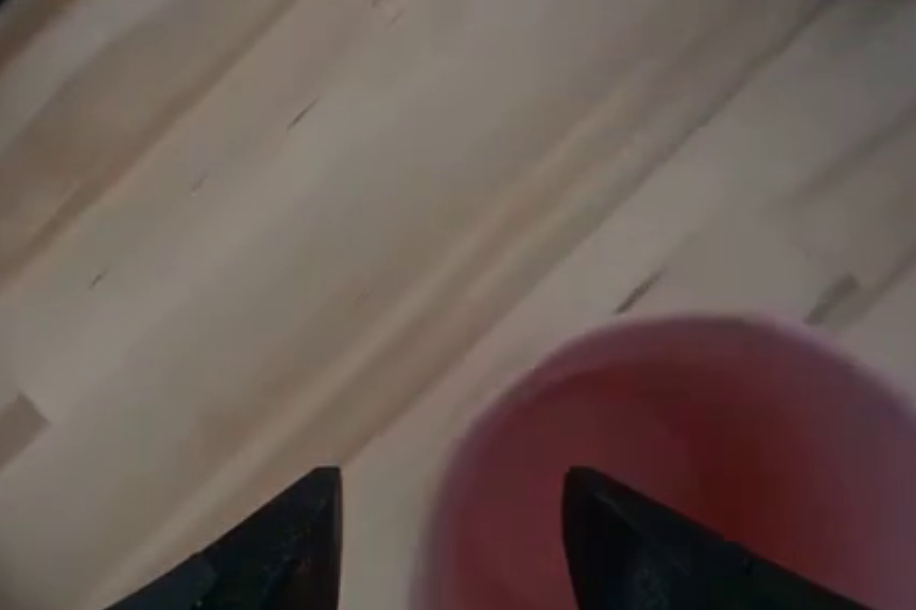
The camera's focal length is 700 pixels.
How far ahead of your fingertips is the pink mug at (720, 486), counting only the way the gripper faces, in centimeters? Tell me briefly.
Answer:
Approx. 7.5 centimeters.
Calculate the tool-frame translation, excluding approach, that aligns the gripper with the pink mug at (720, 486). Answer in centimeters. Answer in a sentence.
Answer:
It's 7.8 centimeters to the right and 3.7 centimeters down.
